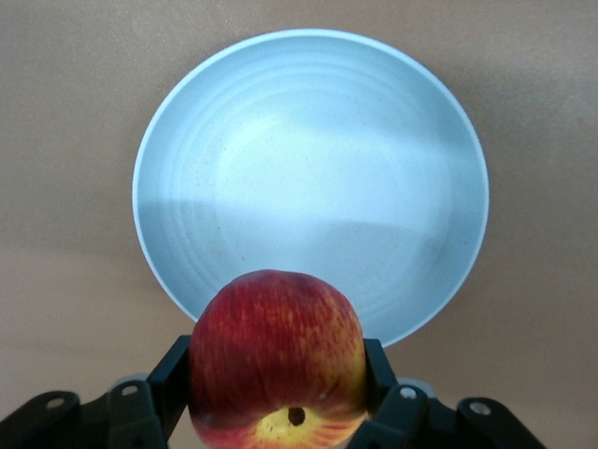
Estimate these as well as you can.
> Which is farther away in this picture, the spot at pixel (43,201) or the spot at pixel (278,37)? Use a full sentence.
Of the spot at pixel (43,201) and the spot at pixel (278,37), the more distant from the viewpoint is the spot at pixel (43,201).
> Could you figure out which of the spot at pixel (206,351) and the spot at pixel (403,275) is farther away? Use a full sentence.
Of the spot at pixel (206,351) and the spot at pixel (403,275), the one sitting further away is the spot at pixel (403,275).
> Tell me the distance from the camera to the spot at pixel (114,286). In centimetres, please. Use a full sentence.
The image puts the spot at pixel (114,286) at a depth of 26.0 cm.
> Looking at this photo, what's the depth of the spot at pixel (363,41) (centimetres)? Use a full sentence.
Looking through the camera, the spot at pixel (363,41) is about 16.9 cm away.
> How far off is the spot at pixel (420,330) from whoever took this picture (centimetres)? Use a full sentence.
From the viewpoint of this photo, the spot at pixel (420,330) is 26.7 cm away.
> How far is the spot at pixel (420,330) located from the spot at pixel (363,41) (centimetres)? Use a full sentence.
From the spot at pixel (420,330) to the spot at pixel (363,41) it is 19.9 cm.
